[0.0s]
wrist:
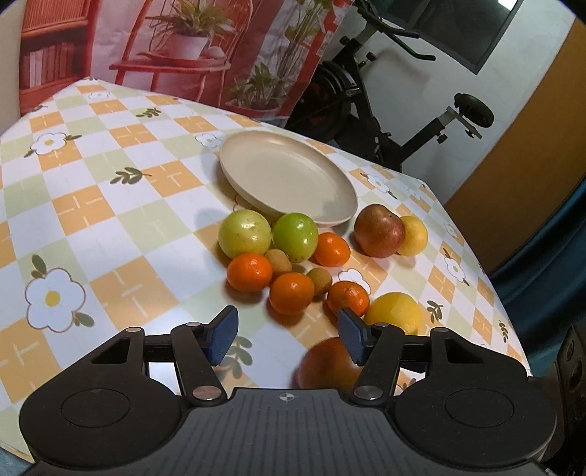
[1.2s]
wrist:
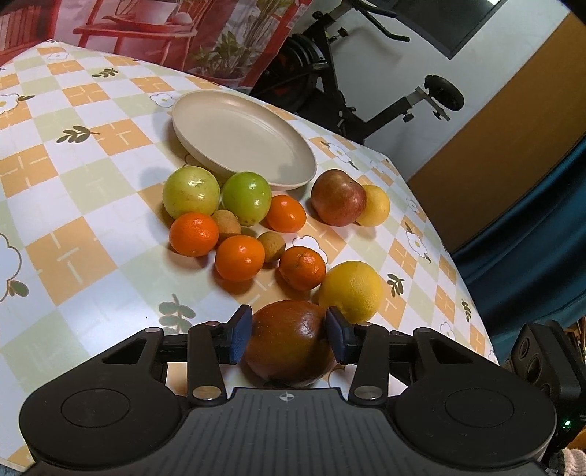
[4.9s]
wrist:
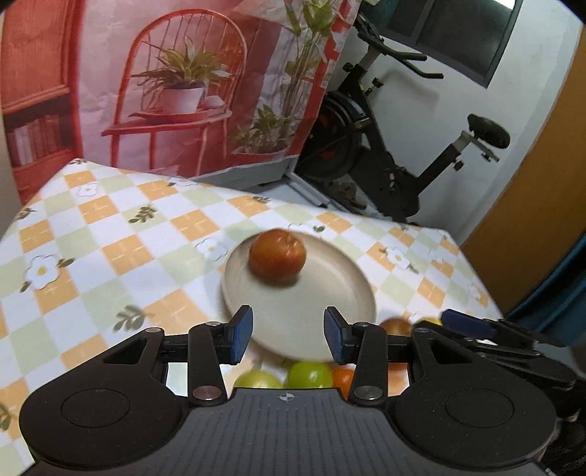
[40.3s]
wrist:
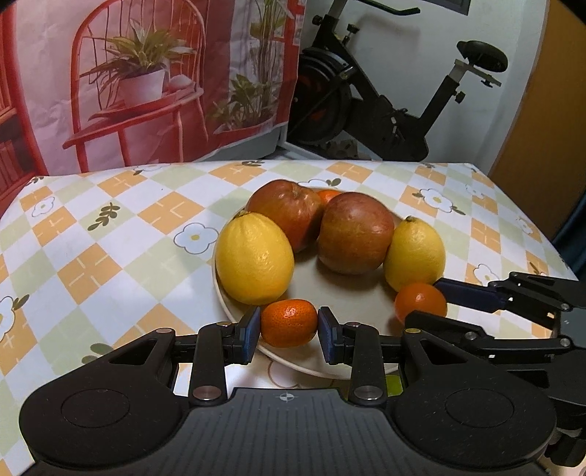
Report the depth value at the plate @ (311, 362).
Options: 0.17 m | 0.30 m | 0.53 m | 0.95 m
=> 0.17 m
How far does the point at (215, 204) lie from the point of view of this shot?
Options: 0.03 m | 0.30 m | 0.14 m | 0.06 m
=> 0.30 m
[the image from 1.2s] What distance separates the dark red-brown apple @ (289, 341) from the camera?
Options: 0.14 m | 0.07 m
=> 0.14 m
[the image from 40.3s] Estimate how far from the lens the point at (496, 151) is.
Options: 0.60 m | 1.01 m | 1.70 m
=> 1.01 m
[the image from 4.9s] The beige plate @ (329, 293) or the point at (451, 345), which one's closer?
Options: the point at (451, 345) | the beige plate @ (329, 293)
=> the point at (451, 345)
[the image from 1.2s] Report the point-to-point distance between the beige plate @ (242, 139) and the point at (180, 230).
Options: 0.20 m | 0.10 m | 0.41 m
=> 0.20 m
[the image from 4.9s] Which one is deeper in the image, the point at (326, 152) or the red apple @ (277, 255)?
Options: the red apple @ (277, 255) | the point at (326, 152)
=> the point at (326, 152)
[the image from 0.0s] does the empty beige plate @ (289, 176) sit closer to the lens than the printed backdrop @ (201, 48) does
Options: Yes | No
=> Yes
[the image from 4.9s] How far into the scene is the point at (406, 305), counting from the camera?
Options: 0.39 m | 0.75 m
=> 0.39 m
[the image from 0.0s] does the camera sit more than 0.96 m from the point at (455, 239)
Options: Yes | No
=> No
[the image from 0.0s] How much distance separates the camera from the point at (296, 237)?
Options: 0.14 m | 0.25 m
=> 0.25 m
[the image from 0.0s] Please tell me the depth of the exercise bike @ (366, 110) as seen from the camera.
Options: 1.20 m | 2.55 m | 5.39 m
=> 1.20 m
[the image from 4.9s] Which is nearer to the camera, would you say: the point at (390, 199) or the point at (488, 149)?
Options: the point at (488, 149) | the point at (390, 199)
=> the point at (488, 149)
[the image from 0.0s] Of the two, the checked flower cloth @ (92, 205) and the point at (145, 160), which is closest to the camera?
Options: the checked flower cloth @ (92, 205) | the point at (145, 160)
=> the checked flower cloth @ (92, 205)
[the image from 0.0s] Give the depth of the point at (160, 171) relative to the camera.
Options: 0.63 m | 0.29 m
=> 0.29 m
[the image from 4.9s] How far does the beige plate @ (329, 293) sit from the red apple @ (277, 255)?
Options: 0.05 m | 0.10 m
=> 0.10 m
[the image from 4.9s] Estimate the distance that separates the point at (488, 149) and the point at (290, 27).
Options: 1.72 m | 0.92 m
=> 0.92 m
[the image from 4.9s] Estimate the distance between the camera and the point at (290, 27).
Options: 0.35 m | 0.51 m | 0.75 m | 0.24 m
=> 0.75 m
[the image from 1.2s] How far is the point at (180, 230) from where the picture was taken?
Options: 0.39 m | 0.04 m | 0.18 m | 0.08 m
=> 0.18 m
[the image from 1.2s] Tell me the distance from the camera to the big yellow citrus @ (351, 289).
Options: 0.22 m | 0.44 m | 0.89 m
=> 0.22 m
